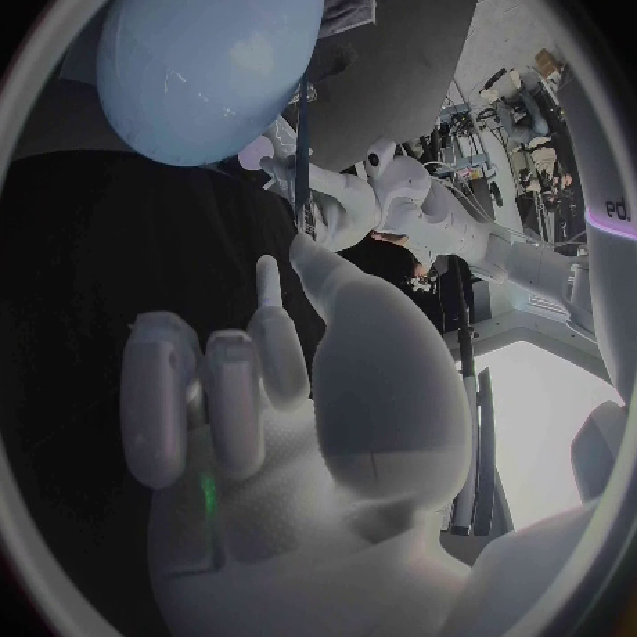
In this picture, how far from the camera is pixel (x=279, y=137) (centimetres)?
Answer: Roughly 32.4 cm from the viewpoint.
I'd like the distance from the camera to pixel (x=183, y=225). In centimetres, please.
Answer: 58.7 cm from the camera.
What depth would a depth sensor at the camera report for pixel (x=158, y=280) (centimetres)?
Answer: Around 47.6 cm.
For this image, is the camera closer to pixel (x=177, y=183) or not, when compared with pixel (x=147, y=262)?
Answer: Nope.
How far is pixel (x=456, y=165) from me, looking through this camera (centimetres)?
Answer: 92.2 cm or so.
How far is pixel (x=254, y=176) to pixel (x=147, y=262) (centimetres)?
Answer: ~42.7 cm
